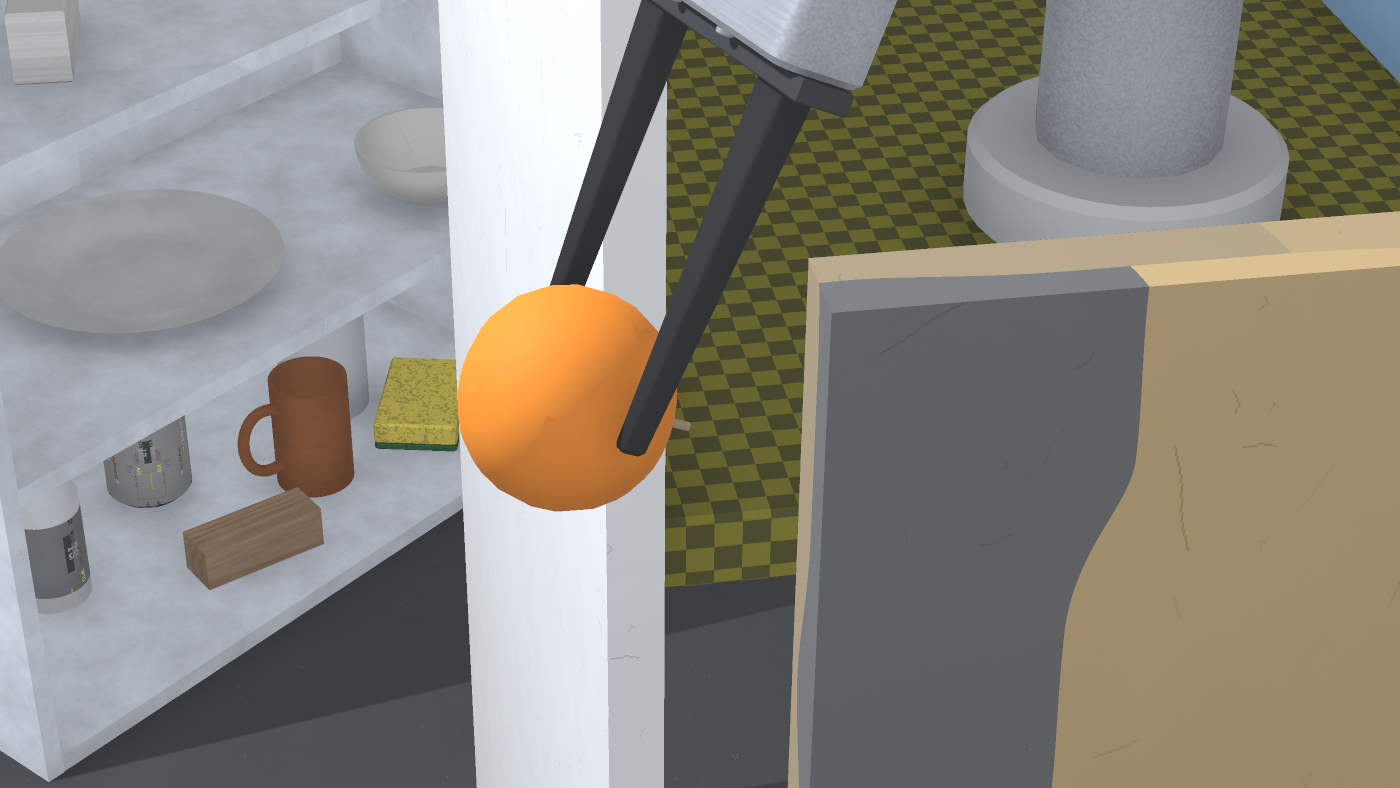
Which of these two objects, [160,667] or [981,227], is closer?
[981,227]

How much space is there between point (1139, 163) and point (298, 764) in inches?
42.87

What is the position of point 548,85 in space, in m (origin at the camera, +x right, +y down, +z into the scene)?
(-0.055, -0.111, 0.916)

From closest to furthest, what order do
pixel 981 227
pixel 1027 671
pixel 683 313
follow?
pixel 1027 671 → pixel 683 313 → pixel 981 227

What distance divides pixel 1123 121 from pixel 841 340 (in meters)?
0.56

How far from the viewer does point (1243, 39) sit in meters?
1.20

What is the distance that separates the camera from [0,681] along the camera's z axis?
6.137 feet

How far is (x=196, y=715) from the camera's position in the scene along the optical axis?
195.7 cm

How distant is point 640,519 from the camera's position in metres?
0.85

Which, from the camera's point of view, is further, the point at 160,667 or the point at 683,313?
the point at 160,667

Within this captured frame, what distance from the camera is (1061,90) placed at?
3.301 ft

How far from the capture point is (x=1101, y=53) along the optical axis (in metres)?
0.98

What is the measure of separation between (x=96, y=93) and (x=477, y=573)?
44.0cm

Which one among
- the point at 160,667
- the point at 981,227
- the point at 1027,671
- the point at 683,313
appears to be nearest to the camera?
the point at 1027,671

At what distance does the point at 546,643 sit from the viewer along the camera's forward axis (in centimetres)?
113.2

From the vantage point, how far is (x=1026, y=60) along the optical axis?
3.861 feet

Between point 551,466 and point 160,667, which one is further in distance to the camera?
point 160,667

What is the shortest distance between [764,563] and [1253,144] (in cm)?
29.7

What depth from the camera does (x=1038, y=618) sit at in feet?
1.67

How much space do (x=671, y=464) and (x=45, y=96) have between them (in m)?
0.97

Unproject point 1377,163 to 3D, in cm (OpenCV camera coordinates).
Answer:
(29.2, -9.9, 109.5)

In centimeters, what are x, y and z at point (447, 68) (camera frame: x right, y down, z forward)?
(-14.5, -18.8, 146.6)

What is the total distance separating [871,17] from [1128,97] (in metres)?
0.40
